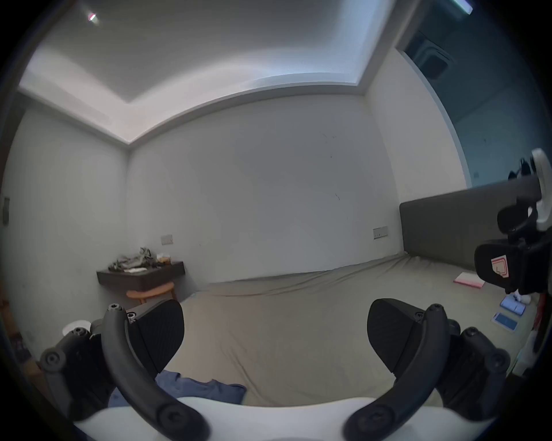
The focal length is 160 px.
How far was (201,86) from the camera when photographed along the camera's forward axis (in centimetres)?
141.8

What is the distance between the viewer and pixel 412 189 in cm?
112.8

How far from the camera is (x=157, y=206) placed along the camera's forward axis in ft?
5.063

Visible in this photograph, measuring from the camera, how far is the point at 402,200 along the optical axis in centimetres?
129.6

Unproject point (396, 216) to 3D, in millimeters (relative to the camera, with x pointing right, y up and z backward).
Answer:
(1213, 43, -1361)

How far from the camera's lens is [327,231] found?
141.3 centimetres

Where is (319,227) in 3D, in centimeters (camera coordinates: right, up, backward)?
(38.2, -5.7, -142.0)

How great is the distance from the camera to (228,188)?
4.885ft

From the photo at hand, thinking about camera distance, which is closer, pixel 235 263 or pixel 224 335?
pixel 224 335

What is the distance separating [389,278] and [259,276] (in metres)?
1.089

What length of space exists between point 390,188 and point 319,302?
1.314 m

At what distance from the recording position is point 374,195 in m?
1.387

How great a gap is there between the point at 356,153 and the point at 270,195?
37.63 inches

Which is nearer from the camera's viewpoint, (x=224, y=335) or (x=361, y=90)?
(x=224, y=335)

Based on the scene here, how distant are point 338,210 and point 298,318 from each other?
3.338 ft

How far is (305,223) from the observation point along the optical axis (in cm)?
143.0

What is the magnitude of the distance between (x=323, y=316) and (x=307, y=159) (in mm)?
1287

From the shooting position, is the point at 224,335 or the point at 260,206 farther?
the point at 260,206

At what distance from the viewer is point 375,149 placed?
1.395m

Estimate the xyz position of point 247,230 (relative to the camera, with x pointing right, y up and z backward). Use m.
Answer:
(-0.258, -0.089, -1.466)

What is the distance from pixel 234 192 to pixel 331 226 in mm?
948
